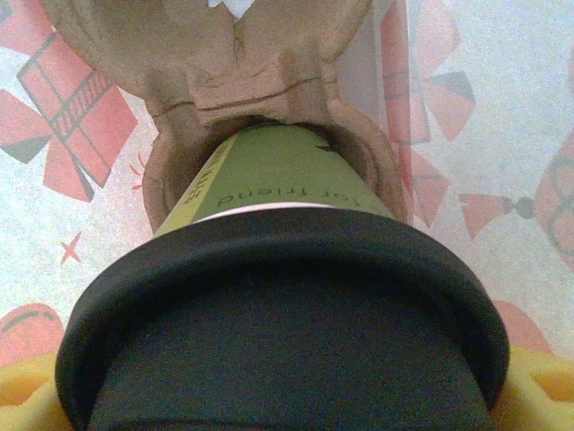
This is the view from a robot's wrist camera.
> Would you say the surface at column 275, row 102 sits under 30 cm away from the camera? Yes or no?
yes
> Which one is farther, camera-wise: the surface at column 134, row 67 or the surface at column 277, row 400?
the surface at column 134, row 67
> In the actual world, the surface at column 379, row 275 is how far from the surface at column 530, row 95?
15.5 cm
